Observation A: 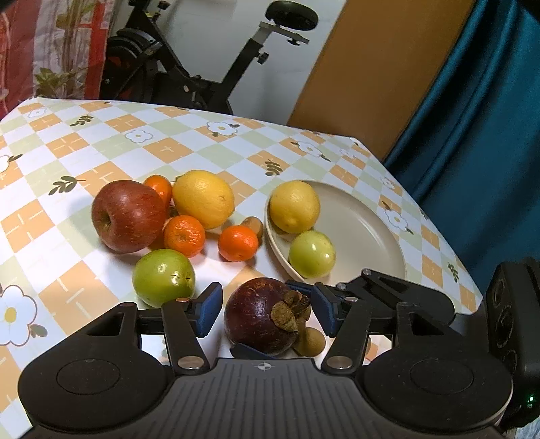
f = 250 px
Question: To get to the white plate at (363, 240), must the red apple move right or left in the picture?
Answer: Right

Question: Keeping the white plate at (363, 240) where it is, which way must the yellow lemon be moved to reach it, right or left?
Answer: Right

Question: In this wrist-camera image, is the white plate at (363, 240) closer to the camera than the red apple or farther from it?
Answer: Farther

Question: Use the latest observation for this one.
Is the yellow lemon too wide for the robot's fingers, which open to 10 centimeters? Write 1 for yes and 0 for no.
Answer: 0

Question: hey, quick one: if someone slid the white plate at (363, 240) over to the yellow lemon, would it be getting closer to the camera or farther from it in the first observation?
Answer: Closer

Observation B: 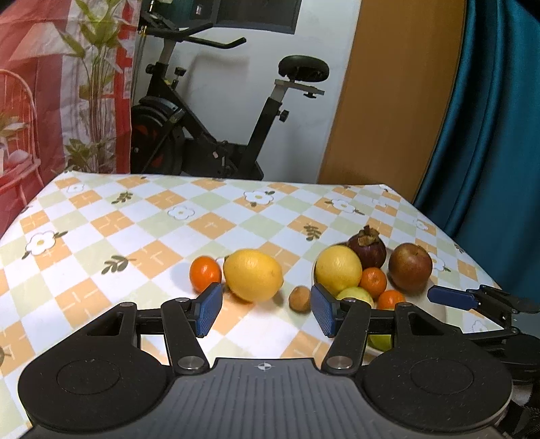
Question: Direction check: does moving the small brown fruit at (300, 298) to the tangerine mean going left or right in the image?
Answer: Left

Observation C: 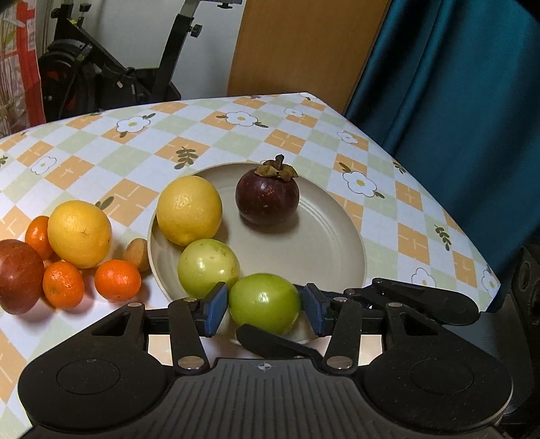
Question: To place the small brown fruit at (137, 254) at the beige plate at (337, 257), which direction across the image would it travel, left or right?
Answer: Right

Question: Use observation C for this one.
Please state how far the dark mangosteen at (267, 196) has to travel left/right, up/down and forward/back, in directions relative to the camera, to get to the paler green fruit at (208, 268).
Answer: 4.0 centimeters left, 5.3 centimeters down, 4.8 centimeters back

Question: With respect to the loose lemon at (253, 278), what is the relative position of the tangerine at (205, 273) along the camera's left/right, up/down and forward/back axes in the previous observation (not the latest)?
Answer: 5.0 centimeters left, 0.3 centimeters up, 1.0 centimeters forward

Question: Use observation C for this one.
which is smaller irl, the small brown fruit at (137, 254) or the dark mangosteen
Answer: The small brown fruit

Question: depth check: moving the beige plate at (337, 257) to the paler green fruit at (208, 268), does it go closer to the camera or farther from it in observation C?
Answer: Closer

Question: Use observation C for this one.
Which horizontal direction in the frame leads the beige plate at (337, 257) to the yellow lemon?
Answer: Left

